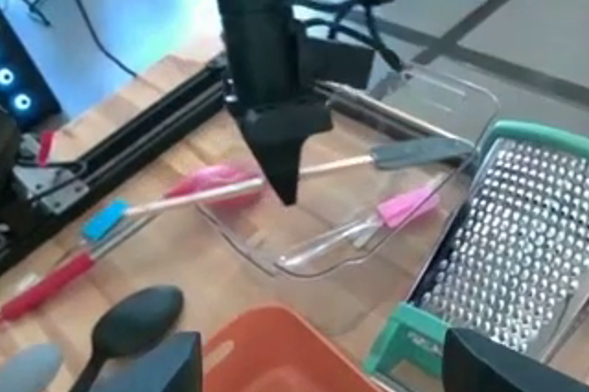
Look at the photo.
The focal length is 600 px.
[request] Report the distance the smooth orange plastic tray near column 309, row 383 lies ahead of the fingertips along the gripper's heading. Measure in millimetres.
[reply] 339 mm
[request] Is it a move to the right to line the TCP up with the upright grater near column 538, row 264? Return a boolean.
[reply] True
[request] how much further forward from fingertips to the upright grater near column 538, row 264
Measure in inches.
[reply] 11.9 in
